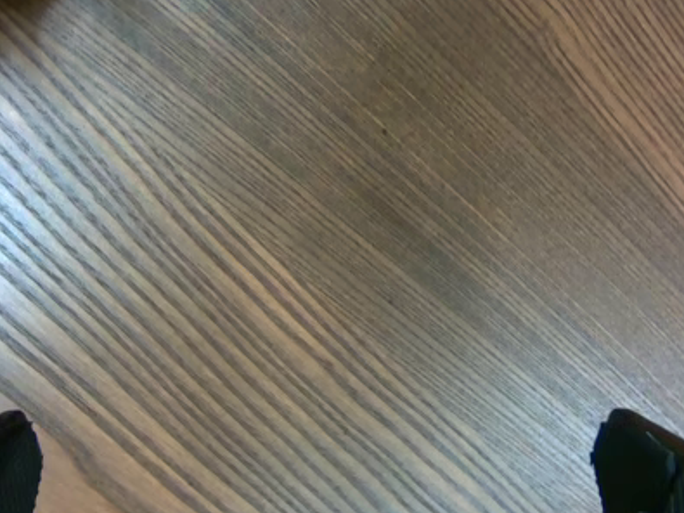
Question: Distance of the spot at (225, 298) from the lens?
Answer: Roughly 21.5 centimeters.

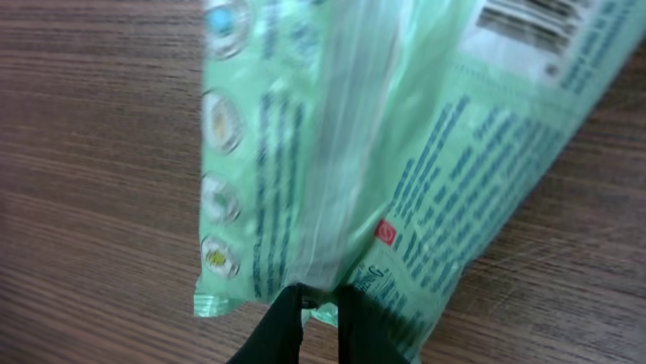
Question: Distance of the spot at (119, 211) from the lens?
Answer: Roughly 13.6 centimeters.

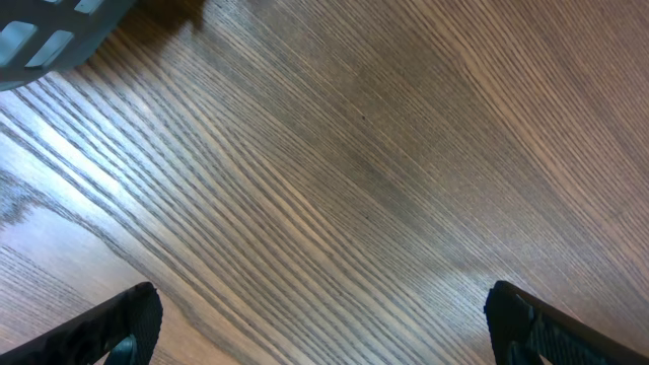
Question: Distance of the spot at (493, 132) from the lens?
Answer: Roughly 21.1 centimeters.

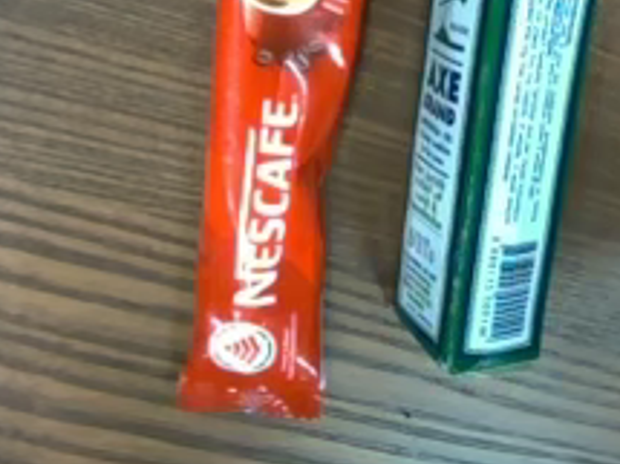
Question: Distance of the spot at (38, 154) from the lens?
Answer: Roughly 20.4 centimeters.

